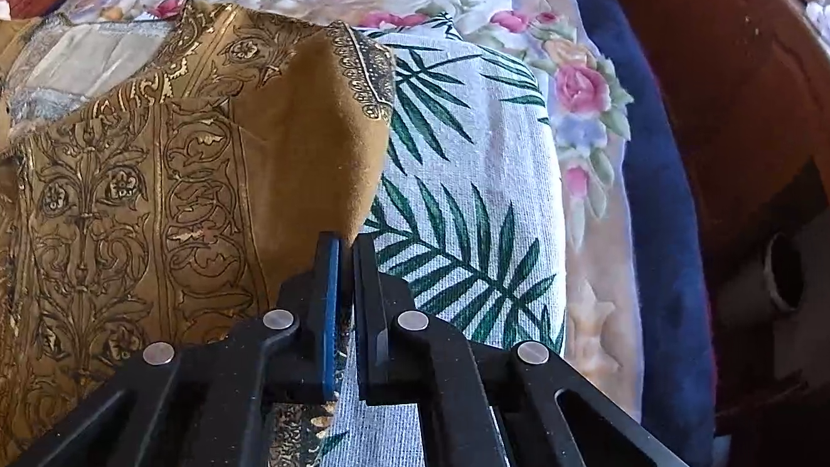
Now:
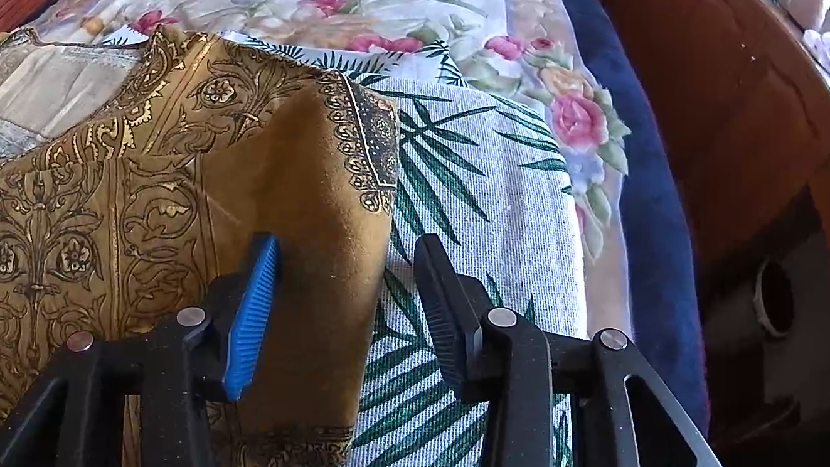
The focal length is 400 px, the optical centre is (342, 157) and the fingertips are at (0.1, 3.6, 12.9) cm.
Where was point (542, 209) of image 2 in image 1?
[520, 134]
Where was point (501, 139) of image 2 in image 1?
[485, 80]
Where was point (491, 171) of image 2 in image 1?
[475, 104]
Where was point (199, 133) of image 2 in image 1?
[229, 82]
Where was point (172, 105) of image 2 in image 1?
[205, 61]
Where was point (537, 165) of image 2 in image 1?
[516, 100]
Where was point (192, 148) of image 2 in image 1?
[224, 93]
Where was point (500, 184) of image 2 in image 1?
[483, 114]
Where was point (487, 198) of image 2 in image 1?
[472, 125]
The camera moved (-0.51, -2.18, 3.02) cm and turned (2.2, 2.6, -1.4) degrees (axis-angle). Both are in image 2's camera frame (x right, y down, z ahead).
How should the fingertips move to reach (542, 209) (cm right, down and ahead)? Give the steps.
Same point in image 1: (520, 134)
Lens distortion: too large to triangulate
Depth by eye ≈ 14.5 cm
Right of the camera ≈ 8.0 cm
Down from the camera ≈ 2.1 cm
Offset = (right, down, depth) − fingertips = (8.0, 2.1, 14.5) − (0.1, 3.6, 12.9) = (7.9, -1.5, 1.6) cm
Would the fingertips close on that exact spot? no
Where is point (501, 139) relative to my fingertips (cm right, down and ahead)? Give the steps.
Same point in image 1: (485, 80)
Lens distortion: too large to triangulate
Depth by eye ≈ 16.7 cm
Right of the camera ≈ 7.0 cm
Down from the camera ≈ -0.8 cm
Offset = (right, down, depth) − fingertips = (7.0, -0.8, 16.7) − (0.1, 3.6, 12.9) = (6.9, -4.4, 3.8) cm
Would the fingertips close on that exact spot? no
